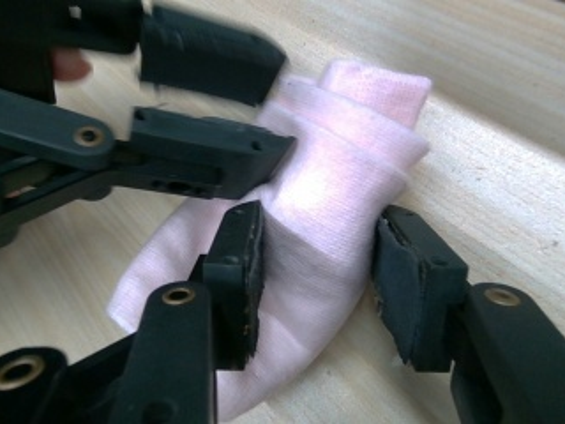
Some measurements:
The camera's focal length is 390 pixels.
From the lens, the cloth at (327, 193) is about 0.083 m away.
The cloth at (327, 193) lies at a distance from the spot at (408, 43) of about 0.077 m.
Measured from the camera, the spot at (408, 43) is 0.129 m away.
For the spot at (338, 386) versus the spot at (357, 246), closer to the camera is the spot at (357, 246).
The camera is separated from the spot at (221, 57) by 0.109 m.
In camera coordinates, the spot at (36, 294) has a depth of 0.156 m.
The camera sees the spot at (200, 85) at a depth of 0.118 m.
